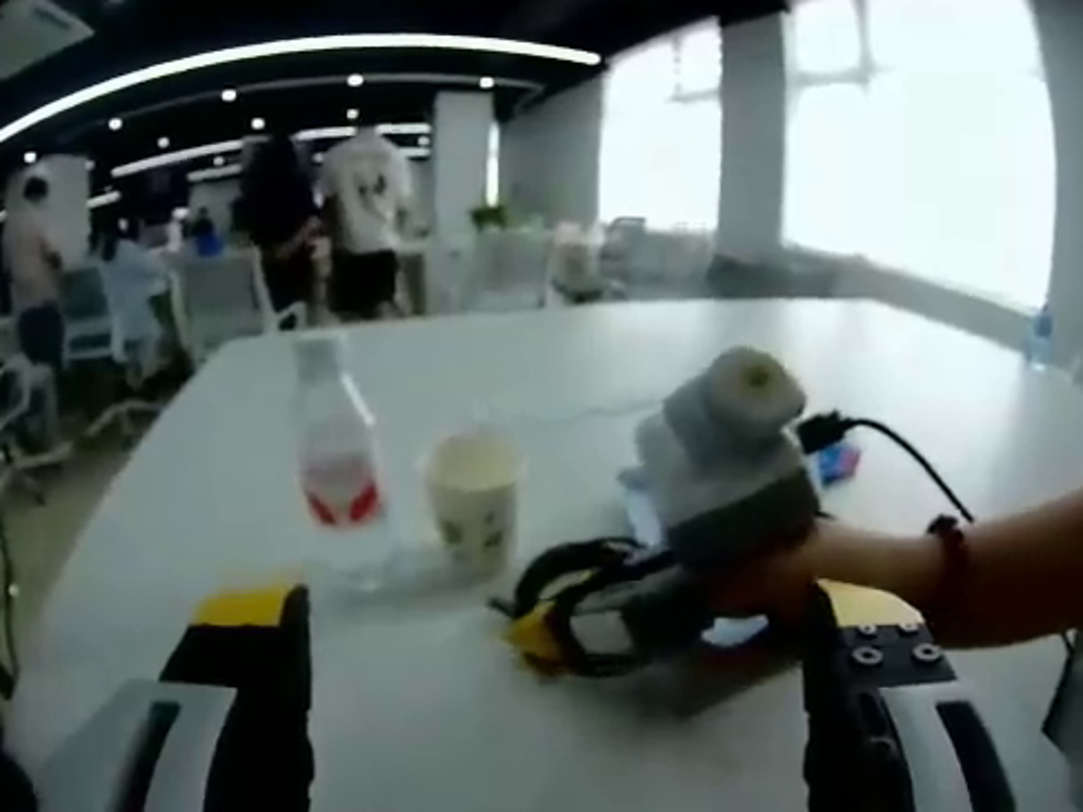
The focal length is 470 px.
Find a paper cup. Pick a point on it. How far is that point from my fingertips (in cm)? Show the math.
Where the fingertips would meet: pixel (543, 572), depth ≈ 12.4 cm
Paper cup: pixel (472, 470), depth ≈ 32.8 cm
Ahead = object depth - fingertip depth = 32.8 - 12.4 = 20.4 cm
Right of the fingertips ≈ -5.4 cm
Down from the fingertips ≈ 0.6 cm
Distance = √(ahead² + right² + down²) = √(20.4² + (-5.4)² + 0.6²) = 21.1 cm
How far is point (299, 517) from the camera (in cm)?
35.0
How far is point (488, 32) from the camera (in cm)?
345.2
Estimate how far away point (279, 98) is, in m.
4.156
